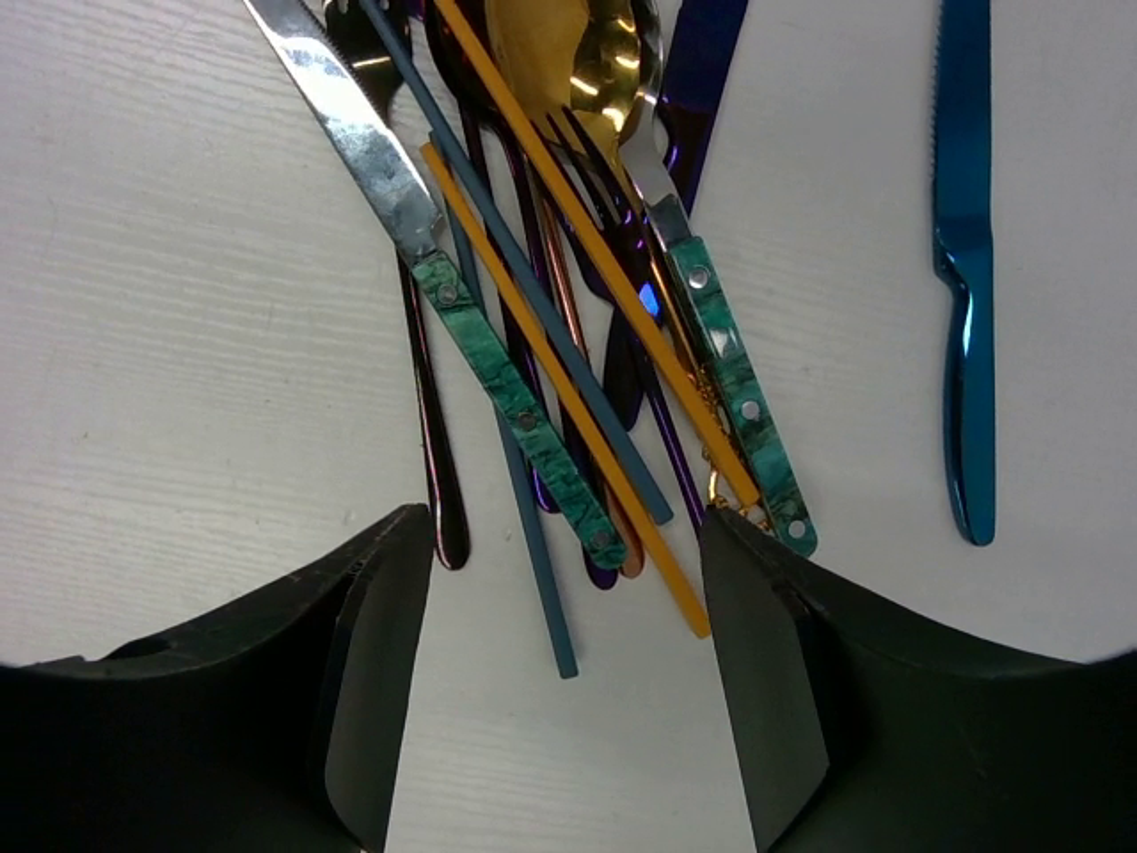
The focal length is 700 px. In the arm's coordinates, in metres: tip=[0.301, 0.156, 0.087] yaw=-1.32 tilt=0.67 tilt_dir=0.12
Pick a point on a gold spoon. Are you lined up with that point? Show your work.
Gold spoon: at (569, 61)
Where the gripper would land, going straight down: (542, 446)
Error right in the picture ~ 0.008 m
Error up in the picture ~ 0.109 m
Picture right, in the arm's axes = (cos(yaw), sin(yaw)) = (cos(-1.32), sin(-1.32)) = (0.248, -0.969)
Picture up, in the arm's axes = (-sin(yaw), cos(yaw)) = (0.969, 0.248)
Move = error right * picture right + error up * picture up = 0.008 * (0.248, -0.969) + 0.109 * (0.969, 0.248) = (0.108, 0.019) m
Goal = tip + move = (0.301, 0.156) + (0.108, 0.019) = (0.409, 0.175) m
Length of the move = sqrt(0.108**2 + 0.019**2) = 0.110 m
Lined up (within 0.02 m)? 0.110 >= 0.02, so no
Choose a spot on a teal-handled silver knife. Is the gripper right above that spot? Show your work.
Teal-handled silver knife: at (489, 374)
Where the gripper would land, going straight down: (542, 446)
Error right in the picture ~ -0.016 m
Error up in the picture ~ 0.023 m
Picture right, in the arm's axes = (cos(yaw), sin(yaw)) = (cos(-1.32), sin(-1.32)) = (0.248, -0.969)
Picture up, in the arm's axes = (-sin(yaw), cos(yaw)) = (0.969, 0.248)
Move = error right * picture right + error up * picture up = -0.016 * (0.248, -0.969) + 0.023 * (0.969, 0.248) = (0.018, 0.021) m
Goal = tip + move = (0.301, 0.156) + (0.018, 0.021) = (0.319, 0.177) m
Length of the move = sqrt(0.018**2 + 0.021**2) = 0.028 m
Lined up (within 0.02 m)? 0.028 >= 0.02, so no
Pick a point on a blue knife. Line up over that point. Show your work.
Blue knife: at (960, 267)
Where the gripper would land, going straight down: (542, 446)
Error right in the picture ~ 0.141 m
Error up in the picture ~ 0.054 m
Picture right, in the arm's axes = (cos(yaw), sin(yaw)) = (cos(-1.32), sin(-1.32)) = (0.248, -0.969)
Picture up, in the arm's axes = (-sin(yaw), cos(yaw)) = (0.969, 0.248)
Move = error right * picture right + error up * picture up = 0.141 * (0.248, -0.969) + 0.054 * (0.969, 0.248) = (0.087, -0.123) m
Goal = tip + move = (0.301, 0.156) + (0.087, -0.123) = (0.388, 0.033) m
Length of the move = sqrt(0.087**2 + (-0.123)**2) = 0.151 m
Lined up to begin with (within 0.02 m)? 0.151 >= 0.02, so no
